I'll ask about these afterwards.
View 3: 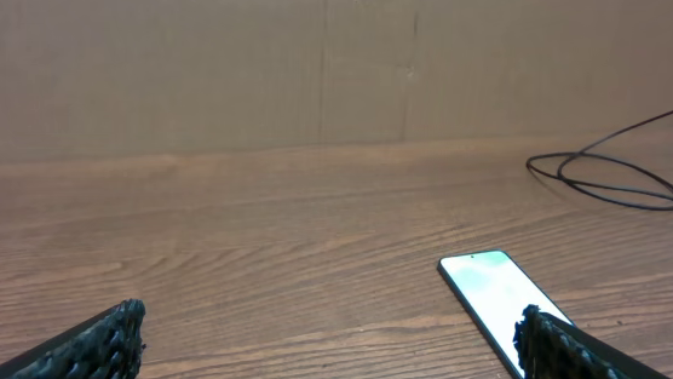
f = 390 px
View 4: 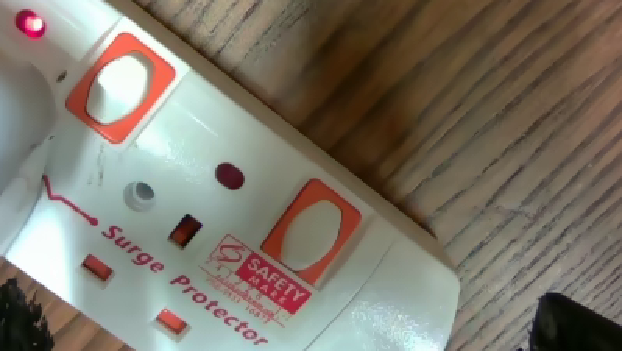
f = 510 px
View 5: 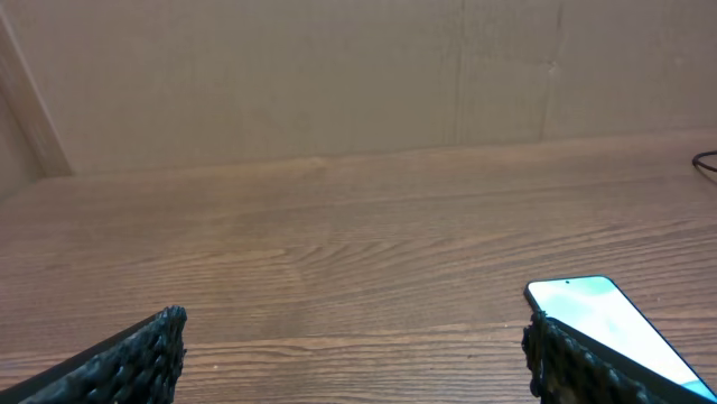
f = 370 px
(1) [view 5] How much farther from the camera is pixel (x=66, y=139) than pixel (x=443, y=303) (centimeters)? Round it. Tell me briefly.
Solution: Close to 28 centimeters.
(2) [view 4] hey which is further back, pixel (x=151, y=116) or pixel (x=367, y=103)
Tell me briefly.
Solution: Pixel (x=367, y=103), by depth.
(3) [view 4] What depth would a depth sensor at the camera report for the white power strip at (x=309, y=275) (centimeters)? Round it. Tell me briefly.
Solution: 12 centimeters.
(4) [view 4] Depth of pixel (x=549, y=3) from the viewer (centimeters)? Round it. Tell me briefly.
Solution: 12 centimeters or so.
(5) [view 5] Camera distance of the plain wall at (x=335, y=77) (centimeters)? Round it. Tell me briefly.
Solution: It's 56 centimeters away.
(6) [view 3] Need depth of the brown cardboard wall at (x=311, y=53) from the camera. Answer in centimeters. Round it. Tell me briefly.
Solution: 57 centimeters, roughly.
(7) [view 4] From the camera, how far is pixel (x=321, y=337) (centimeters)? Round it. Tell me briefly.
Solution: It's about 13 centimeters away.
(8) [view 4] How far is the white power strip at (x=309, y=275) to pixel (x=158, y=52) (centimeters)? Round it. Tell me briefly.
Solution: Estimated: 6 centimeters.
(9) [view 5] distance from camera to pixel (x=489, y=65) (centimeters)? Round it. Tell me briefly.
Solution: Roughly 56 centimeters.
